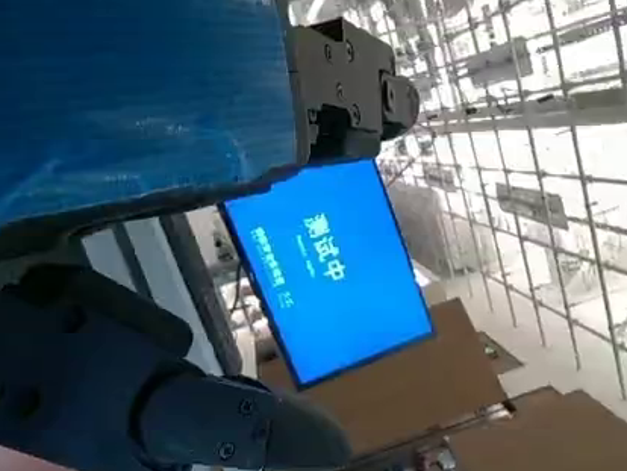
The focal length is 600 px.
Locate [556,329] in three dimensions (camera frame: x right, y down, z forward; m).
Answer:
(1.909, 0.740, 4.621)

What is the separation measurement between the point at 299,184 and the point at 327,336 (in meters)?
0.337

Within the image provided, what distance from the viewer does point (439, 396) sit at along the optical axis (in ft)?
11.177

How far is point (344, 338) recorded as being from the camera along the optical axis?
1297 mm

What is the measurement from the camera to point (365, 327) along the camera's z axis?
130.0 cm

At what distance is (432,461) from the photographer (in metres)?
3.261

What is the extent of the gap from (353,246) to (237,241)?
24.7 cm

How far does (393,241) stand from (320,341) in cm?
26.9

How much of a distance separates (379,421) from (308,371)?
218.3 cm

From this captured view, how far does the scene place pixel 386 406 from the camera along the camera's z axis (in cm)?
335.4

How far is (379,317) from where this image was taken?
1.300 metres

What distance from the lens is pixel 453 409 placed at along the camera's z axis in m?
3.365

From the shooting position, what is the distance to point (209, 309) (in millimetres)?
1176

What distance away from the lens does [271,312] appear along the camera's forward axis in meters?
1.273

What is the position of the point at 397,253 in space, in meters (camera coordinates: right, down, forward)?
(0.181, 0.041, 1.286)

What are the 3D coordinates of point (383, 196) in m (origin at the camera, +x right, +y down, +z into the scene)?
(0.148, -0.081, 1.266)

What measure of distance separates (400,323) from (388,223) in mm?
224
